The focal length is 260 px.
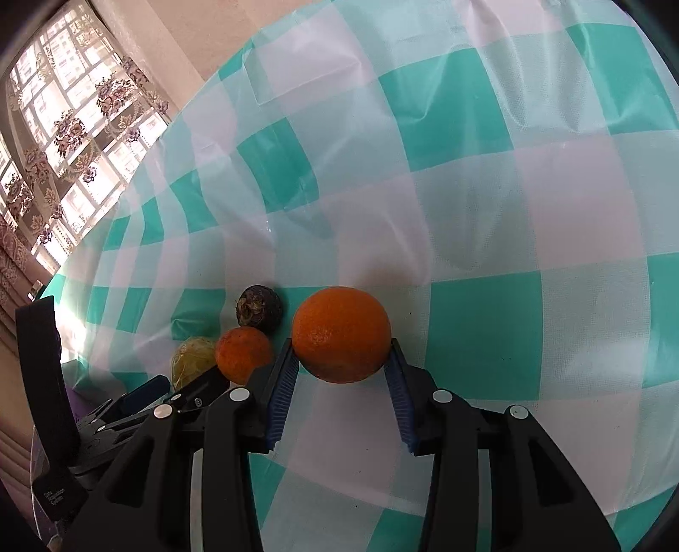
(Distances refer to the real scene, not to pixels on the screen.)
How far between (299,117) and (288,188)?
0.157 feet

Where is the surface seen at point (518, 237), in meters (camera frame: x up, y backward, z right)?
(0.020, -0.097, 0.079)

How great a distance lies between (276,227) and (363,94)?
11.0 centimetres

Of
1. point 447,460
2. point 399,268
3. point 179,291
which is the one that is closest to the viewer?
point 447,460

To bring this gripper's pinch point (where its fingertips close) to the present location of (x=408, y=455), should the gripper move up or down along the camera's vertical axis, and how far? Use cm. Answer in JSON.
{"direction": "down", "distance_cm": 3.9}

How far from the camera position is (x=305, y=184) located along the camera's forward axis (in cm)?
15.2

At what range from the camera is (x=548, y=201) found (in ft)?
0.277

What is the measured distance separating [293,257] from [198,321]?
0.364 ft

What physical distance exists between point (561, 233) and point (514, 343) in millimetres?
53

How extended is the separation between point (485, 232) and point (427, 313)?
49 millimetres

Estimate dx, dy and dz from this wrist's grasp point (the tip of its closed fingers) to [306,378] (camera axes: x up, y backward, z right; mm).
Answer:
(-20, -13, -21)

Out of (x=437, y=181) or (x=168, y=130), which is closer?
(x=437, y=181)

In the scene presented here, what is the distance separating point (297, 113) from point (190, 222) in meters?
0.162

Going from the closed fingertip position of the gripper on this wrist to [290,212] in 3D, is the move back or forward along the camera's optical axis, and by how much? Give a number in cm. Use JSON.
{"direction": "forward", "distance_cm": 4.0}

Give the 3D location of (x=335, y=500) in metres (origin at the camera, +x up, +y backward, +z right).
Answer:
(-0.102, -0.091, -0.003)

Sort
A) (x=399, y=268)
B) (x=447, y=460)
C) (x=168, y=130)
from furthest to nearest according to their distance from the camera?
(x=168, y=130)
(x=399, y=268)
(x=447, y=460)

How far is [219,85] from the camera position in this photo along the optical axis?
0.423 feet

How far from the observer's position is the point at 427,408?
0.240 feet

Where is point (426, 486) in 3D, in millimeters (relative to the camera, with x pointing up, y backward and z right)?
(-85, -80, 35)

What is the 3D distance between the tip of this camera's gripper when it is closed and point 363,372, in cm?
3.0

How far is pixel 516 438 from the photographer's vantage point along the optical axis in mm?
52

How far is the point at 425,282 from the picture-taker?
0.428 feet

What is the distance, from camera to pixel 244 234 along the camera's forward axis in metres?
0.199

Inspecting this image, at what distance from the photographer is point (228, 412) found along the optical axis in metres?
0.066

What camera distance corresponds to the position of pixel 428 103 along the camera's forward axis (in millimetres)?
101

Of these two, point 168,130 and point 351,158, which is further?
point 168,130

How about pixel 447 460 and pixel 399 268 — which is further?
pixel 399 268
